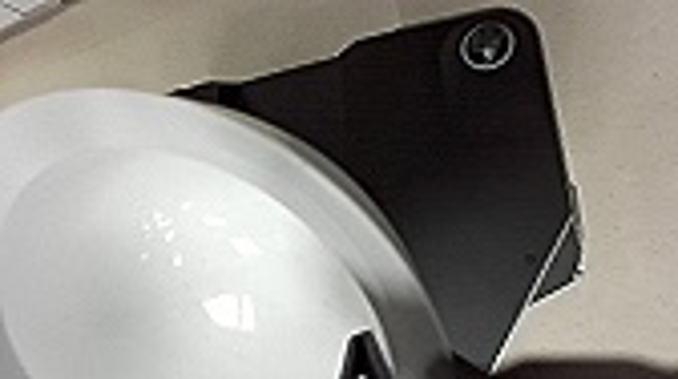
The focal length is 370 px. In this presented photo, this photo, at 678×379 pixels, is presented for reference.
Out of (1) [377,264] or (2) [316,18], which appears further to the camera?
(2) [316,18]

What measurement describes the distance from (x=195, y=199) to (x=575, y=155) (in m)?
0.63

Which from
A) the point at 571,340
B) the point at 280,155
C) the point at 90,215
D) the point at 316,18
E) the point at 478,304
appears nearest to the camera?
the point at 280,155

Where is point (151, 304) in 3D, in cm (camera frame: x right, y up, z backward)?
(-8.5, -5.3, -16.6)

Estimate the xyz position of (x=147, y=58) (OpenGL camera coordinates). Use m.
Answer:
(-0.469, 0.323, -0.895)

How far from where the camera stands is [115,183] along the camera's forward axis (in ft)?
0.52

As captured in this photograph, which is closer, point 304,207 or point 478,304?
point 304,207

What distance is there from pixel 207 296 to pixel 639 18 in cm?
75.4

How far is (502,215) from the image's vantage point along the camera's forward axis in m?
0.36

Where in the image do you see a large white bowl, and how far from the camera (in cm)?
(171, 251), 16.4 cm

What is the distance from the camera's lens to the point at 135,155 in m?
0.15

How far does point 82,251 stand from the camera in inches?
6.42

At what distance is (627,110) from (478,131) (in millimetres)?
375

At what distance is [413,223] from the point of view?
39.2 cm

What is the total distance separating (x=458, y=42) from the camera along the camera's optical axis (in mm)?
401

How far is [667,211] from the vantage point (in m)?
0.56

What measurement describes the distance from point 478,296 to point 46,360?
1.093 feet

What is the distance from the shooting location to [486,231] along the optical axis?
0.37m
